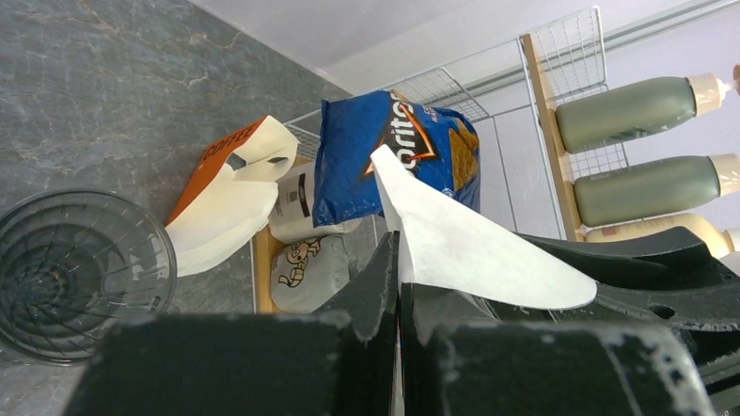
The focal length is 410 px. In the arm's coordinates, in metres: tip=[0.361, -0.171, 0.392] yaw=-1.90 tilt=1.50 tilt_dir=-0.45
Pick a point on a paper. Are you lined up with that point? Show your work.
Paper: at (461, 255)
Where the gripper would land if it went straight down: (71, 325)
Gap right in the image ≈ 0.013 m
Gap up in the image ≈ -0.005 m (measured in the arm's xy plane; from this camera angle, the point appears above the landing spot)
Image right, in the arm's axes = (cos(yaw), sin(yaw)) = (cos(-1.90), sin(-1.90)) = (-0.323, -0.946)
Image up, in the arm's axes = (-sin(yaw), cos(yaw)) = (0.946, -0.323)
Move = gap right × image right + gap up × image up = 0.013 × (-0.323, -0.946) + (-0.005) × (0.946, -0.323) = (-0.009, -0.011) m
New position = tip + move = (0.361, -0.171) + (-0.009, -0.011) = (0.352, -0.182) m
Distance to move = √((-0.009)² + (-0.011)²) = 0.014 m
Lined up (within 0.02 m)? 0.014 < 0.02, so yes
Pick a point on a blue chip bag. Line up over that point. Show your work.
Blue chip bag: at (427, 134)
Where the gripper would land if it went straight down: (71, 325)
Gap right in the image ≈ 0.217 m
Gap up in the image ≈ 0.245 m
Image right, in the arm's axes = (cos(yaw), sin(yaw)) = (cos(-1.90), sin(-1.90)) = (-0.323, -0.946)
Image up, in the arm's axes = (-sin(yaw), cos(yaw)) = (0.946, -0.323)
Move = gap right × image right + gap up × image up = 0.217 × (-0.323, -0.946) + 0.245 × (0.946, -0.323) = (0.162, -0.284) m
New position = tip + move = (0.361, -0.171) + (0.162, -0.284) = (0.523, -0.455) m
Distance to move = √(0.162² + (-0.284)²) = 0.327 m
Lined up before the move (within 0.02 m)? 0.327 ≥ 0.02, so no
